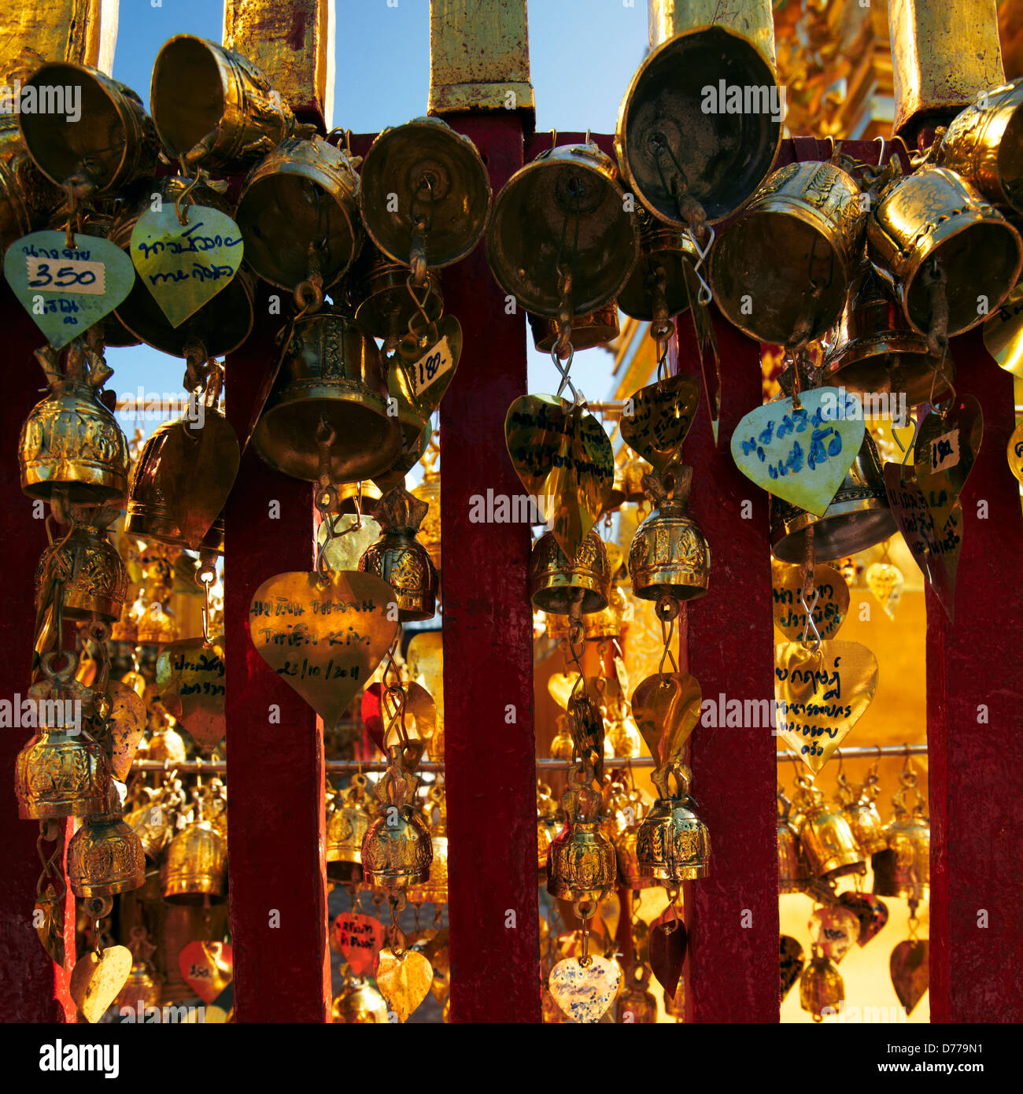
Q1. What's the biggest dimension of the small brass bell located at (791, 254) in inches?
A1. 3 in

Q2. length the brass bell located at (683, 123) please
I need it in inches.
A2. 4 in

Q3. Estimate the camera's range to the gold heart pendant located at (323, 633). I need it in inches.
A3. 20 in

